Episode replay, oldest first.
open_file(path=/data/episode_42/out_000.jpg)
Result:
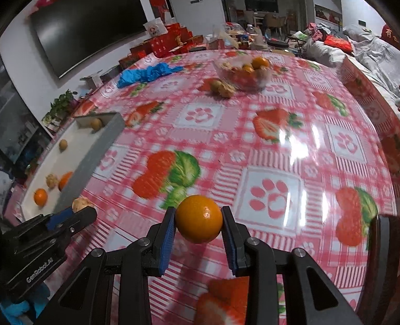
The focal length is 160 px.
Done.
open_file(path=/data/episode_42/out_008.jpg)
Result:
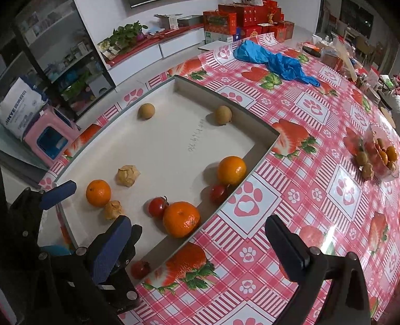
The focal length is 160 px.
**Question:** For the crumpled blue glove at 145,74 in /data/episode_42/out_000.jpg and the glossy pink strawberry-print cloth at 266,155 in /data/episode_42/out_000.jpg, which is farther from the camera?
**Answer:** the crumpled blue glove

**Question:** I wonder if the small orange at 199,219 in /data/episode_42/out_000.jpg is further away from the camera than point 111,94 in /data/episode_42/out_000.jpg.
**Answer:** no

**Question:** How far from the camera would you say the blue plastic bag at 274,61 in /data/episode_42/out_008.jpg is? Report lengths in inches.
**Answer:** 12.4 in

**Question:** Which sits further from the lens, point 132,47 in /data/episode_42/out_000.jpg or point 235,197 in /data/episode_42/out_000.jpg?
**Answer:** point 132,47 in /data/episode_42/out_000.jpg

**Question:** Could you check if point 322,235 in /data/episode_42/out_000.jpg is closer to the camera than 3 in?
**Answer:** no

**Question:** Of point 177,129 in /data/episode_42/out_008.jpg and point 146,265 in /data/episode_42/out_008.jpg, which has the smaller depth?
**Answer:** point 146,265 in /data/episode_42/out_008.jpg

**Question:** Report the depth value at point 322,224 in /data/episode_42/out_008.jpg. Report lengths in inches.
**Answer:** 6.1 in

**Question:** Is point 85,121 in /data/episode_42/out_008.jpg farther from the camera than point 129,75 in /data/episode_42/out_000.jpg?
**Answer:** yes

